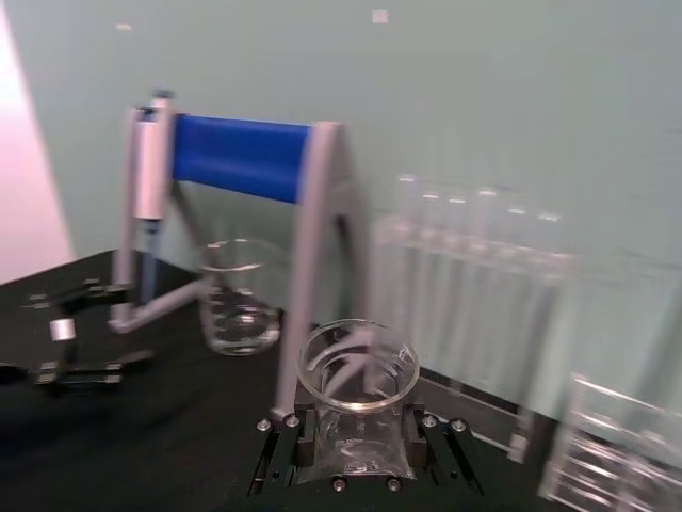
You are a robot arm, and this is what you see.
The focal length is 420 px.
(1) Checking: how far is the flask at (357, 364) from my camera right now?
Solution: 16.9 cm from the camera.
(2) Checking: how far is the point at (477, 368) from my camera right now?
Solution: 44.2 cm from the camera.
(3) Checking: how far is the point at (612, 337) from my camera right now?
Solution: 35.6 cm from the camera.
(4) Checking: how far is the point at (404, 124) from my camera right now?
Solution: 40.2 cm from the camera.
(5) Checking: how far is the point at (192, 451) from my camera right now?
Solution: 37.0 cm from the camera.
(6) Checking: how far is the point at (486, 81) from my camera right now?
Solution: 34.6 cm from the camera.
